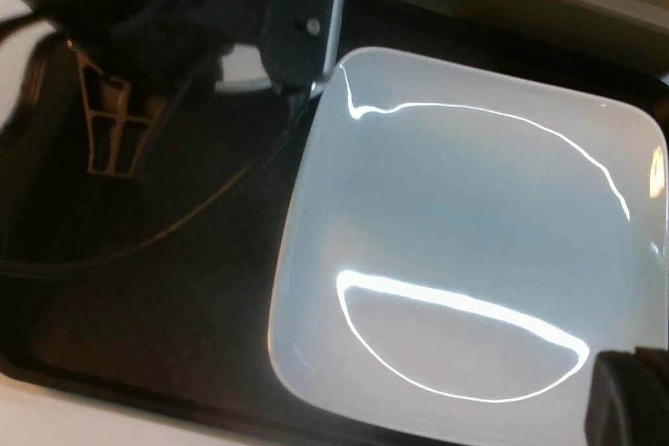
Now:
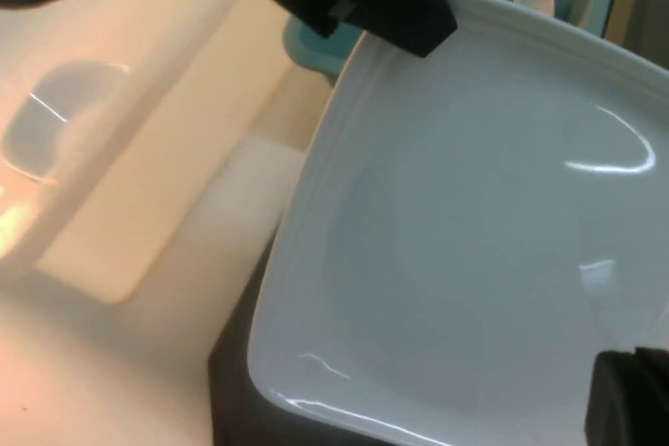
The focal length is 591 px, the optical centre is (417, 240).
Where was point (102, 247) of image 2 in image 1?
out of view
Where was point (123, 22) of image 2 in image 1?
out of view
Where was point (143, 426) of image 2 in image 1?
out of view
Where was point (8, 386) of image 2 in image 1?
out of view
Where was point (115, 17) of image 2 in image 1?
out of view
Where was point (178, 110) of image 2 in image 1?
out of view
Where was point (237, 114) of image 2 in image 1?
out of view
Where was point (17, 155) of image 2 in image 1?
out of view
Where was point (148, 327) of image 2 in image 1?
out of view
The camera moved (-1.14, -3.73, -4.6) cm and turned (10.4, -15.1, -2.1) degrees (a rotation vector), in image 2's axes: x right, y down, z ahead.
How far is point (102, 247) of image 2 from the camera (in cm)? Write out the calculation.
Same point in image 1: out of view, so can't triangulate
Depth ≈ 49.7 cm
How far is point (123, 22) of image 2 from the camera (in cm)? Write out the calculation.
Same point in image 1: out of view, so can't triangulate
Depth ≈ 61.6 cm
